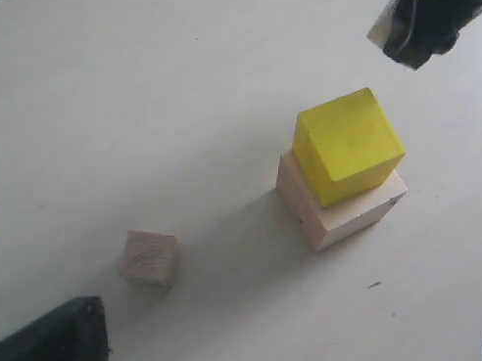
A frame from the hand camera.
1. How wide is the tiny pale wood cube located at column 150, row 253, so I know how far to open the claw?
1.7 in
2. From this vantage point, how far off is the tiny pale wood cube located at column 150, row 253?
16.0 in
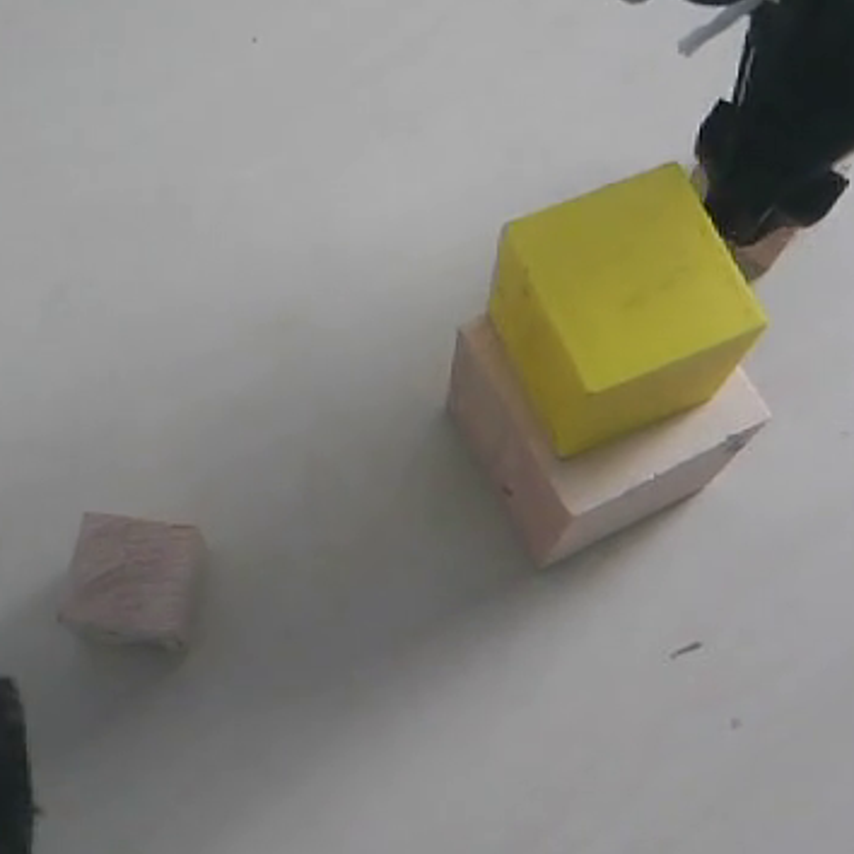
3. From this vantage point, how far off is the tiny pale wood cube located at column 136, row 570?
16.0 in
